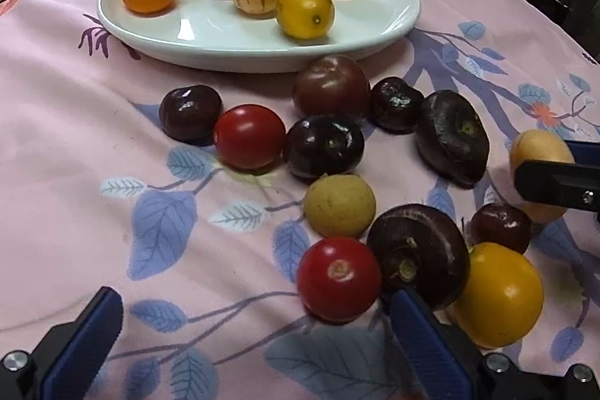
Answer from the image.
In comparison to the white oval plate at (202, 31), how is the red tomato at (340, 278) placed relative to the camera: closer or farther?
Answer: closer
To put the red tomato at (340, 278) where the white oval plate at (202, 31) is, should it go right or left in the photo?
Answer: left
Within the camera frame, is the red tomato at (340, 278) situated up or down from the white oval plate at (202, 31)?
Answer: down
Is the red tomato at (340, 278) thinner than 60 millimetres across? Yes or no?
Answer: yes
